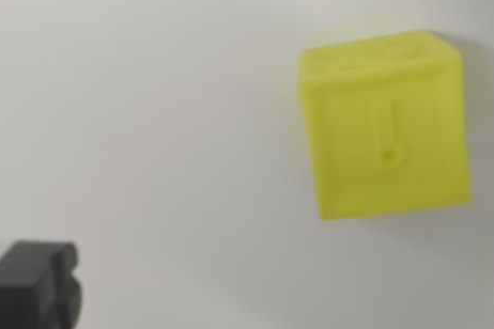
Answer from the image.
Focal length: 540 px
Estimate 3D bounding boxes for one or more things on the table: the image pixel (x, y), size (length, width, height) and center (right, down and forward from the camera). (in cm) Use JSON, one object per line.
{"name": "yellow cube", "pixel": [383, 115], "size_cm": [5.7, 5.5, 5.2], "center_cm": [5.1, -1.9, 20.9]}

